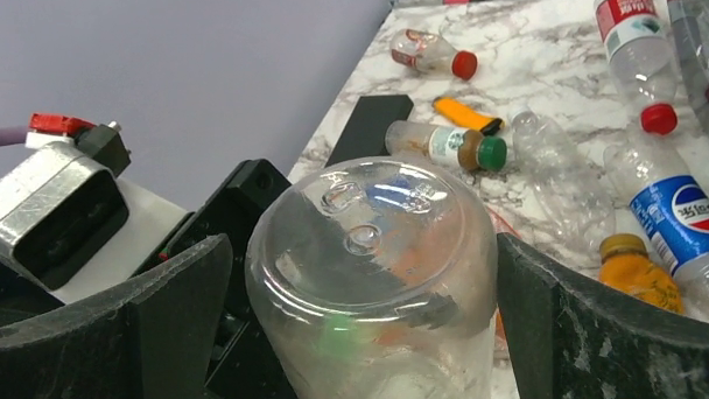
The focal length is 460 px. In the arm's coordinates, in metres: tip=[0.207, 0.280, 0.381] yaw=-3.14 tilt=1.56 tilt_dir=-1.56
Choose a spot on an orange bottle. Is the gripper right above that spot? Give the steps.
Orange bottle: pixel (627, 271)
Spot straight below the gripper: (358, 246)
Gap right in the picture ≈ 0.072 m
Gap up in the picture ≈ 0.114 m (measured in the arm's xy plane; from this camera angle, the point appears below the landing spot)
Picture right, in the arm's axes = (cos(yaw), sin(yaw)) = (cos(-3.14), sin(-3.14)) = (-1.000, -0.002)
Picture up, in the arm's axes = (-sin(yaw), cos(yaw)) = (0.002, -1.000)
Move = gap right × picture right + gap up × picture up = 0.072 × (-1.000, -0.002) + 0.114 × (0.002, -1.000) = (-0.072, -0.114) m
Goal = tip + move = (0.207, 0.280) + (-0.072, -0.114) = (0.135, 0.166) m
Length of the move = √((-0.072)² + (-0.114)²) = 0.135 m
Lined up (within 0.02 m)? 0.135 ≥ 0.02, so no
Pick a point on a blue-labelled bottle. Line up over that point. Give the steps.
Blue-labelled bottle: pixel (695, 242)
Spot straight below the gripper: (358, 246)
Gap right in the picture ≈ 0.128 m
Gap up in the picture ≈ 0.122 m
Picture right, in the arm's axes = (cos(yaw), sin(yaw)) = (cos(-3.14), sin(-3.14)) = (-1.000, -0.002)
Picture up, in the arm's axes = (-sin(yaw), cos(yaw)) = (0.002, -1.000)
Move = gap right × picture right + gap up × picture up = 0.128 × (-1.000, -0.002) + 0.122 × (0.002, -1.000) = (-0.128, -0.122) m
Goal = tip + move = (0.207, 0.280) + (-0.128, -0.122) = (0.079, 0.158) m
Length of the move = √((-0.128)² + (-0.122)²) = 0.177 m
Already lined up (within 0.02 m)? 0.177 ≥ 0.02, so no
